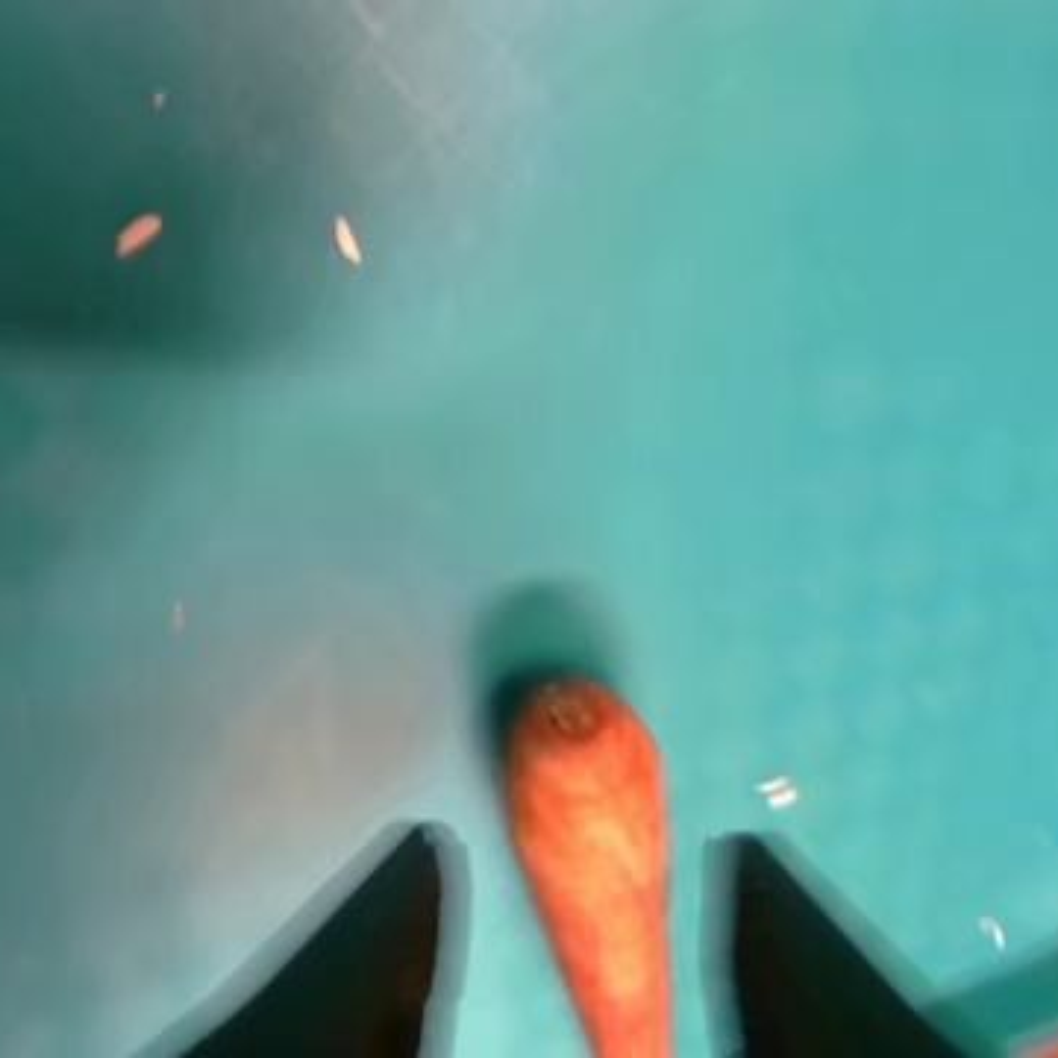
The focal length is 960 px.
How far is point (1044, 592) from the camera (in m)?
0.209
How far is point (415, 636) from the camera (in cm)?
15.8
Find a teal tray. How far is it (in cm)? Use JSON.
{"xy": [809, 392], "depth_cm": 16.8}
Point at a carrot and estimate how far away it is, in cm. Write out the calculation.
Location: (589, 818)
Opposite edges: (523, 870), (664, 866)
Apparent size = sqrt((664 - 523)**2 + (870 - 866)**2) = 141 px
True size ~ 2.4 cm
Depth = focal length * true size / apparent size = 960 * 2.4 / 141 = 16.3 cm
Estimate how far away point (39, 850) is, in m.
0.150
